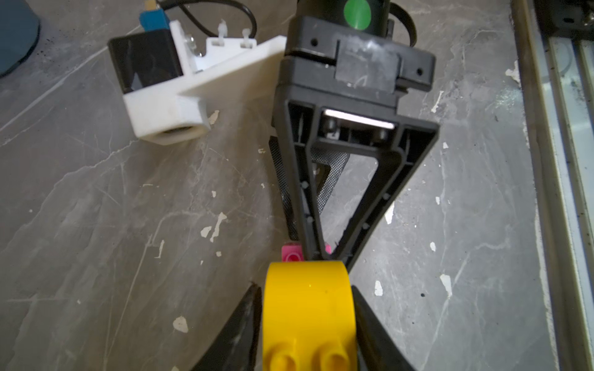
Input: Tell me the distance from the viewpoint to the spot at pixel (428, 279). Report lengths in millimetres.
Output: Somewhere near 166 millimetres.
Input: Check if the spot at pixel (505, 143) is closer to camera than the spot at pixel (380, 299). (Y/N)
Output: N
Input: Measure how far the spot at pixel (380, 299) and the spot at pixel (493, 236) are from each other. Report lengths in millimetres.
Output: About 108 millimetres.
